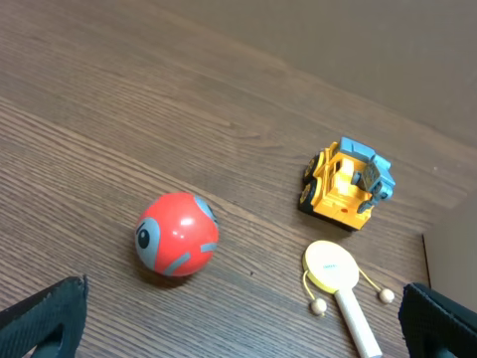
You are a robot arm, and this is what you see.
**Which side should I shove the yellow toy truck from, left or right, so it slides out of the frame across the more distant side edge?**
Right

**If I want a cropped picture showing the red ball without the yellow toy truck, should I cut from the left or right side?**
Right

